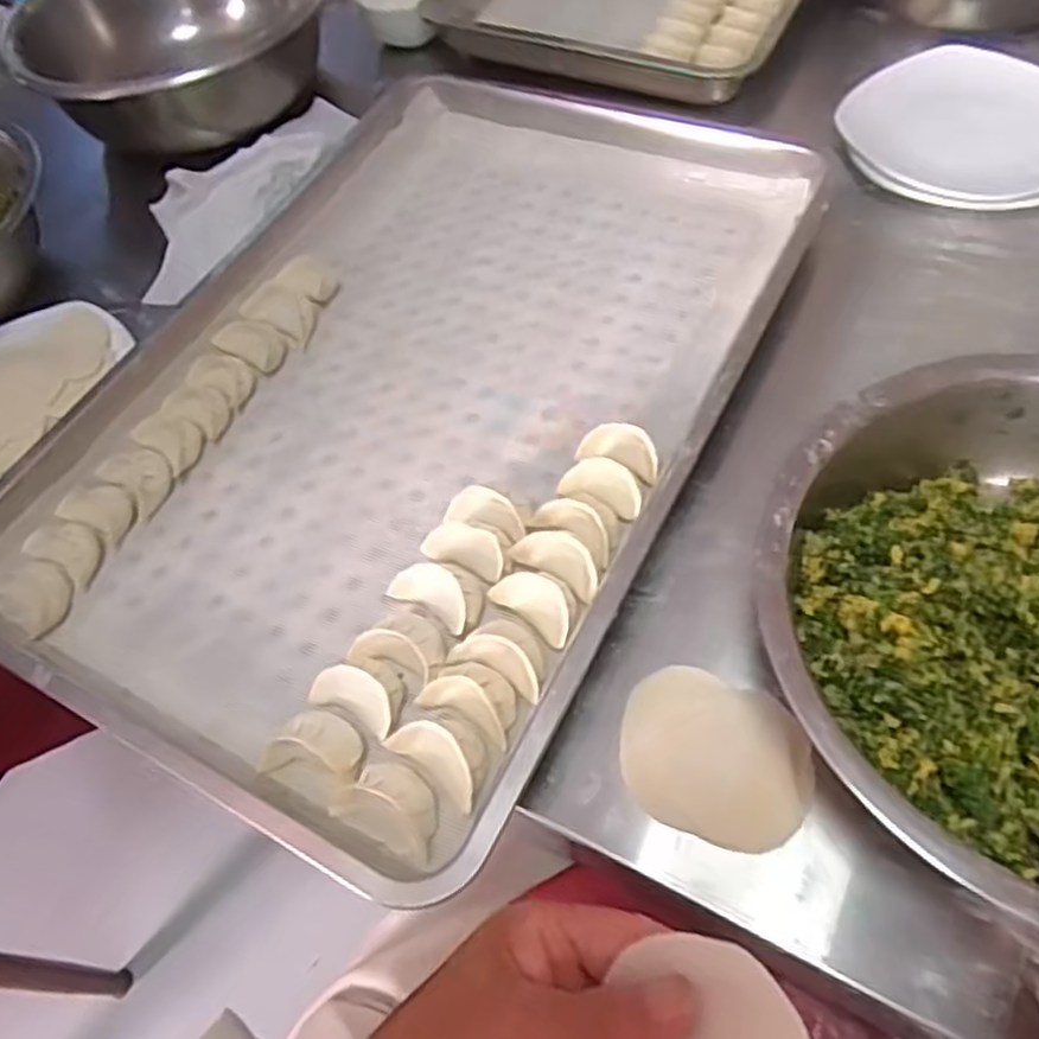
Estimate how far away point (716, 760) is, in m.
0.406
